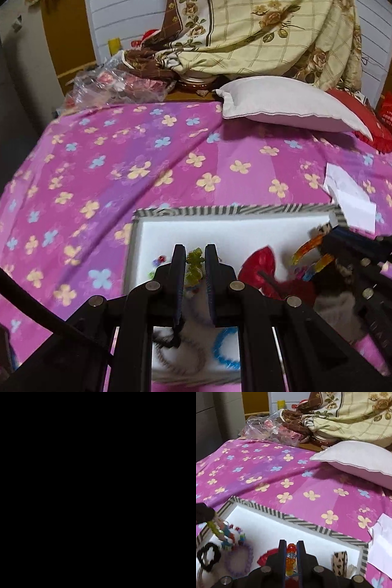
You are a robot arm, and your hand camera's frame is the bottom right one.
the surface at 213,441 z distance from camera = 113 cm.
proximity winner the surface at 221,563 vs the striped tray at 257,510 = The surface at 221,563.
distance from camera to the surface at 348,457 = 33 cm.
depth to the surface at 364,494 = 36 cm.
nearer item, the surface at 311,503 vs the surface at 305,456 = The surface at 311,503.
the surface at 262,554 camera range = 22 cm.
